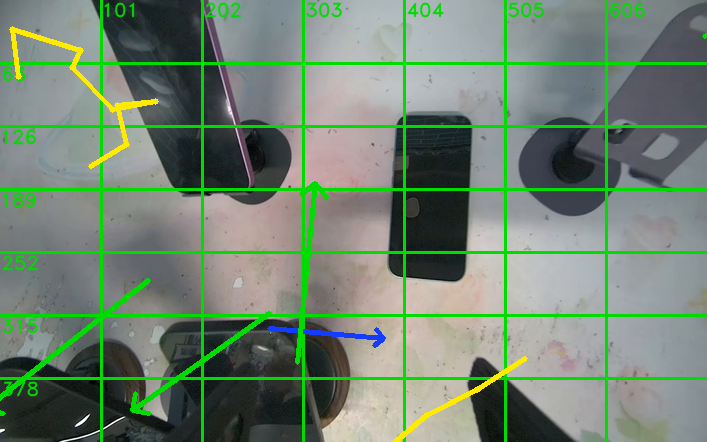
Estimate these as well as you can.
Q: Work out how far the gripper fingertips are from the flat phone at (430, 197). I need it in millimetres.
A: 176 millimeters
